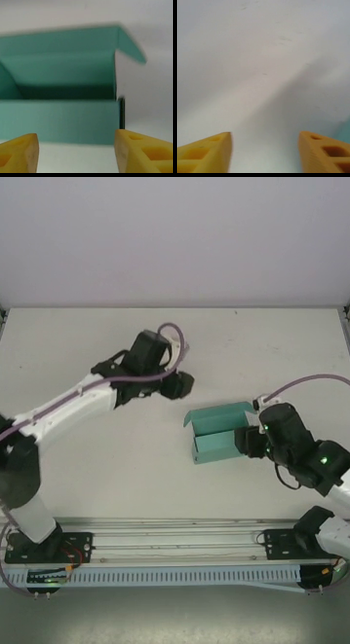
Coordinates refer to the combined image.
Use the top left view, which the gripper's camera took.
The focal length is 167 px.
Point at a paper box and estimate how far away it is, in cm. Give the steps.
Location: (49, 117)
Endpoints: (52, 30), (60, 142)
Span in the image = √((60 − 52)² + (142 − 30)²) = 112 px
Physical span ≈ 10.1 cm
Depth = focal length × physical span ÷ span in the image = 167 × 10.1 ÷ 112 = 15.1 cm
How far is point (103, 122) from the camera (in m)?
0.14
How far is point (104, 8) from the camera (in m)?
0.30
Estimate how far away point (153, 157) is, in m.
0.07
